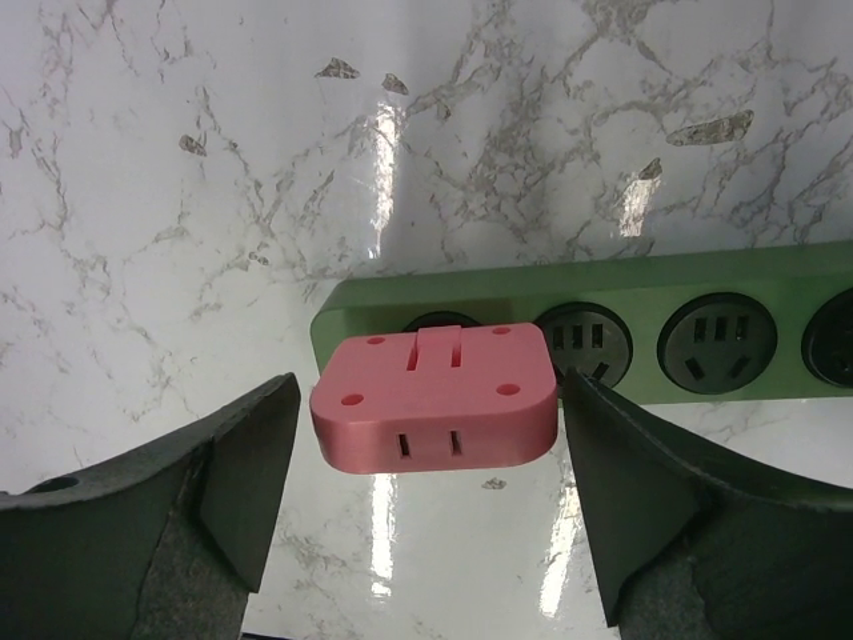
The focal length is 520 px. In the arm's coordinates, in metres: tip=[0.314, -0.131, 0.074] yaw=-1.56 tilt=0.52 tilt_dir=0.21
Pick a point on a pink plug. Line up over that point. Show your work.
Pink plug: at (443, 399)
Going straight down, the gripper lands at: (428, 387)
Offset right in the image: about 0.006 m
Offset up in the image: about 0.007 m (measured parallel to the ground, though from here the point appears below the landing spot)
Image right, in the arm's axes = (cos(yaw), sin(yaw)) = (cos(-1.56), sin(-1.56)) = (0.011, -1.000)
Image up, in the arm's axes = (-sin(yaw), cos(yaw)) = (1.000, 0.011)
Move = offset right * image right + offset up * image up = 0.006 * (0.011, -1.000) + 0.007 * (1.000, 0.011) = (0.007, -0.006) m
New position = tip + move = (0.314, -0.131) + (0.007, -0.006) = (0.321, -0.137) m
Length of the move = sqrt(0.007^2 + (-0.006)^2) = 0.009 m
Lined up already (within 0.02 m)? 0.009 < 0.02, so yes
